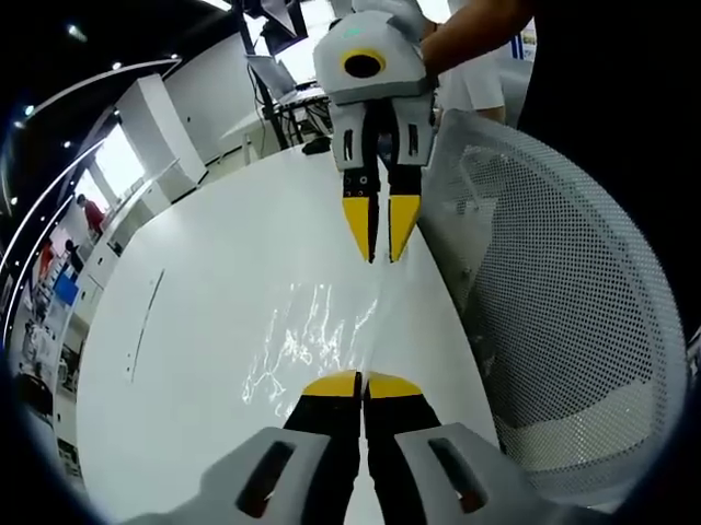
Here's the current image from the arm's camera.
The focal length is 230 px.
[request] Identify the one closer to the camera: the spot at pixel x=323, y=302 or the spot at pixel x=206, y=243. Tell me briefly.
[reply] Looks like the spot at pixel x=323, y=302.
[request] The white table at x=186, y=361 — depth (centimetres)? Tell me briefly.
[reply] 26.1 cm from the camera.
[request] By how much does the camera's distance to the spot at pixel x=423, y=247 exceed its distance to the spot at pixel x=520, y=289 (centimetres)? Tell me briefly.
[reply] by 11.2 cm
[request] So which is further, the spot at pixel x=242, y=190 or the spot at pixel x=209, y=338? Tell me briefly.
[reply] It would be the spot at pixel x=242, y=190.
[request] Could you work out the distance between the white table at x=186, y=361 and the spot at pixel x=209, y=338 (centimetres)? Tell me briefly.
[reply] My estimate is 6.1 cm.
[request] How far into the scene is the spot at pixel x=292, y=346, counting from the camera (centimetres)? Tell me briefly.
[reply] I'd say 25.1 cm.
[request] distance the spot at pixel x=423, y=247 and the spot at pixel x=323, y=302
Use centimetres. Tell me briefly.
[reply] Close to 14.8 cm.
